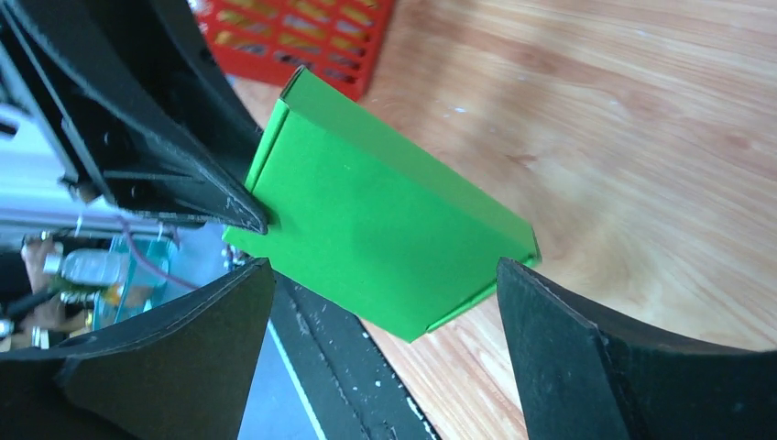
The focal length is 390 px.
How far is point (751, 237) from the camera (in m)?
0.179
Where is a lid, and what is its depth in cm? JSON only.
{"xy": [52, 263], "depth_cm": 76.1}
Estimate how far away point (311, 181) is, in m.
0.165
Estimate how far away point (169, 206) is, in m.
0.194
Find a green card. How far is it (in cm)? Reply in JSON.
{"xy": [389, 236], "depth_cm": 17.8}
